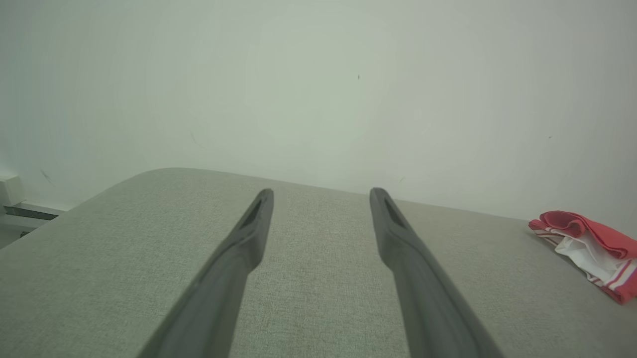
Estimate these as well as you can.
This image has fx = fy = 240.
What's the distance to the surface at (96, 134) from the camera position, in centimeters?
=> 63.8 centimeters
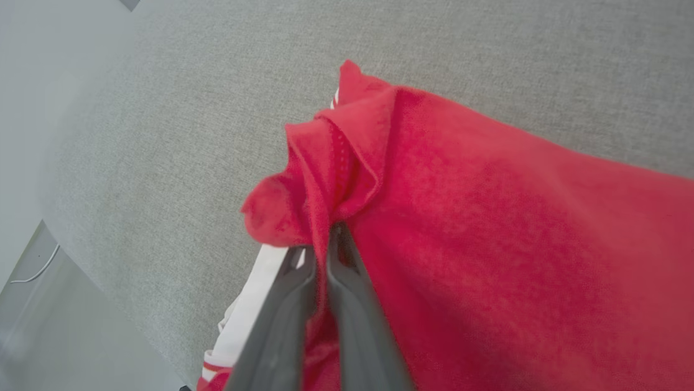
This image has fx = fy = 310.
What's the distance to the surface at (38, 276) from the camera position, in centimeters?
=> 83.6 centimeters
